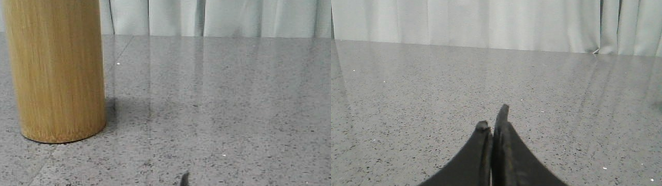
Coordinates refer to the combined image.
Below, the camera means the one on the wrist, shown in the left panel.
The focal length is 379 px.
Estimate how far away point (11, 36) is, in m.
0.315
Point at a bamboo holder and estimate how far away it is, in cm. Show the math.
Location: (57, 63)
Edges: (11, 67), (103, 56)
Size in pixels = sqrt((103 - 11)^2 + (67 - 56)^2) = 93 px
Real size: about 7.9 cm
Distance from the camera = focal length * real size / size in pixels = 379 * 7.9 / 93 = 32.2 cm
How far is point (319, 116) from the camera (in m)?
0.400
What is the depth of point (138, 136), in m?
0.359
